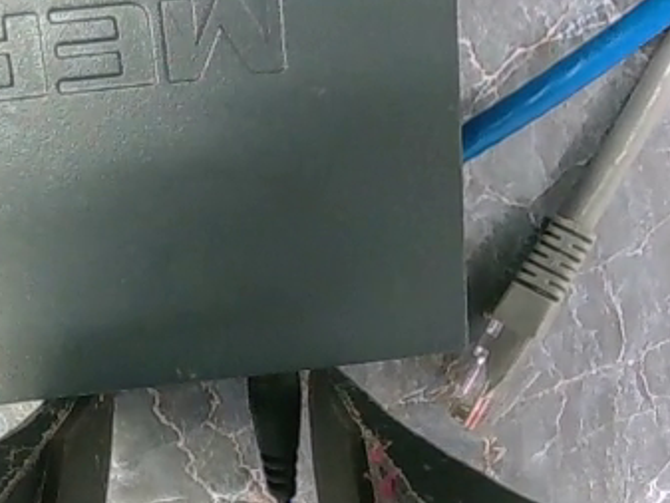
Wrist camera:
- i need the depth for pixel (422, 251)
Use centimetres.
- Pixel (422, 251) sits 11.7 centimetres from the camera.
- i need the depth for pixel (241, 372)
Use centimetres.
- Pixel (241, 372) sits 11.6 centimetres from the camera.
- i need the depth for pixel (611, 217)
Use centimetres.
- Pixel (611, 217) sits 15.9 centimetres from the camera.
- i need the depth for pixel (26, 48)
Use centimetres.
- Pixel (26, 48) sits 10.0 centimetres from the camera.
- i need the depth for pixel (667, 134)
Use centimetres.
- Pixel (667, 134) sits 15.7 centimetres from the camera.
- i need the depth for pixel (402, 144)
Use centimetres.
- Pixel (402, 144) sits 11.3 centimetres from the camera.
